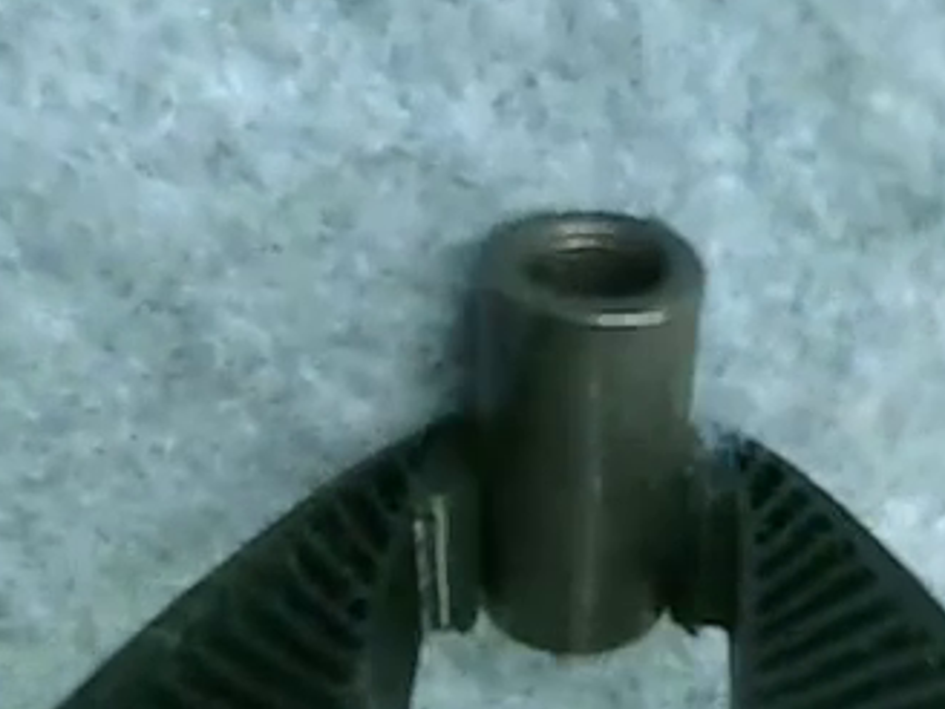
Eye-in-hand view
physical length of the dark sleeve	38 mm.
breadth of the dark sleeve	19 mm.
